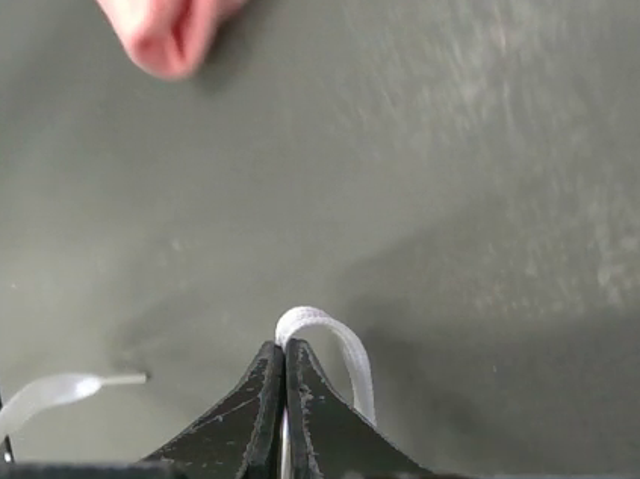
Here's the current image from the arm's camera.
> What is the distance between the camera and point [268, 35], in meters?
0.179m
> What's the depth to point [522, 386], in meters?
0.133m
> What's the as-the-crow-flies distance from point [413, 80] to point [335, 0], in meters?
0.035m
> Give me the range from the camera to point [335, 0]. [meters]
0.164m
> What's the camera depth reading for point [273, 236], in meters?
0.180m
